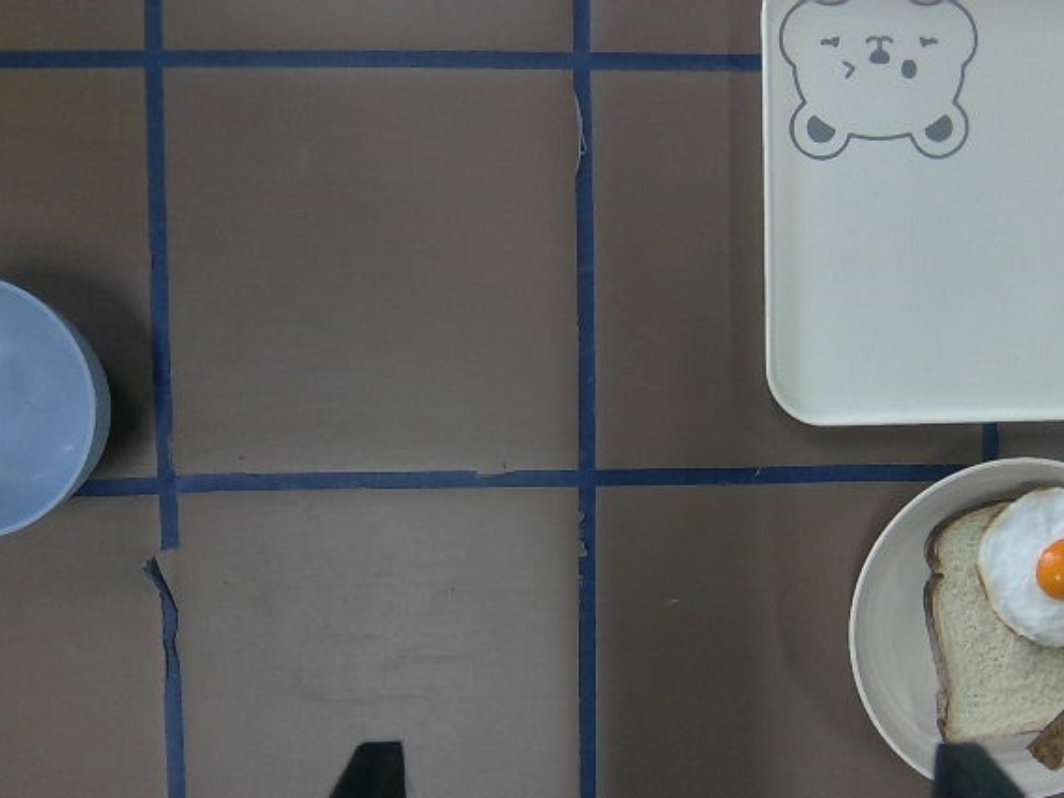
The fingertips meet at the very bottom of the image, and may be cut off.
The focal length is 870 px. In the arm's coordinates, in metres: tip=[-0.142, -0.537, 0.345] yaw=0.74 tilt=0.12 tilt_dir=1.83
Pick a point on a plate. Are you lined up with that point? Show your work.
Plate: at (886, 632)
Spot straight below the gripper: (590, 546)
Error right in the image ≈ 0.172 m
Error up in the image ≈ -0.055 m
Image right, in the arm's axes = (cos(yaw), sin(yaw)) = (cos(0.74), sin(0.74)) = (0.738, 0.674)
Image up, in the arm's axes = (-sin(yaw), cos(yaw)) = (-0.674, 0.738)
Move = error right · image right + error up · image up = 0.172 · (0.738, 0.674) + (-0.055) · (-0.674, 0.738) = (0.164, 0.075) m
New position = tip + move = (-0.142, -0.537) + (0.164, 0.075) = (0.022, -0.462) m
Distance to move = √(0.164² + 0.075²) = 0.180 m
Lined up (within 0.02 m)? 0.180 ≥ 0.02, so no
